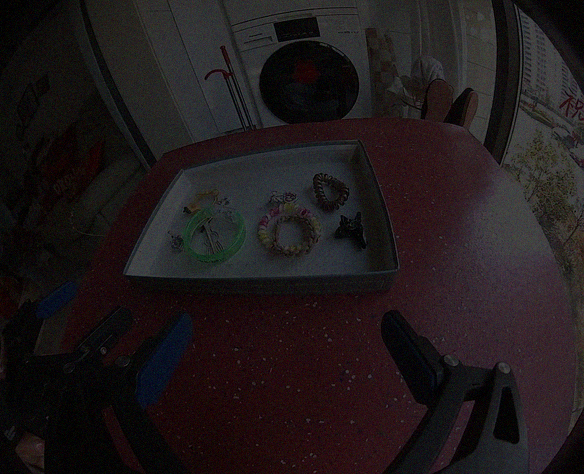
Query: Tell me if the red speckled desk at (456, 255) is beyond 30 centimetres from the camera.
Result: No.
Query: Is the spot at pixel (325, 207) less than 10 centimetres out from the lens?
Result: No.
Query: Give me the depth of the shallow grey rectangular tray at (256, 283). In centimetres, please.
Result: 18.3 centimetres.
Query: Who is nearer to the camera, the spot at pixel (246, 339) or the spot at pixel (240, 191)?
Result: The spot at pixel (246, 339).
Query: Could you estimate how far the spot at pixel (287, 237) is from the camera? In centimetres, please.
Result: 23.6 centimetres.
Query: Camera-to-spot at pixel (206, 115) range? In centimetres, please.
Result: 101.3 centimetres.
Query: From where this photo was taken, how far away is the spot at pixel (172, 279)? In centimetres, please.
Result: 19.7 centimetres.
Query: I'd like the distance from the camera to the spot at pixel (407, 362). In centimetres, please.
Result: 7.4 centimetres.
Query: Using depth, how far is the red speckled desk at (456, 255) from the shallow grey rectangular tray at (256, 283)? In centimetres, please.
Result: 20.2 centimetres.
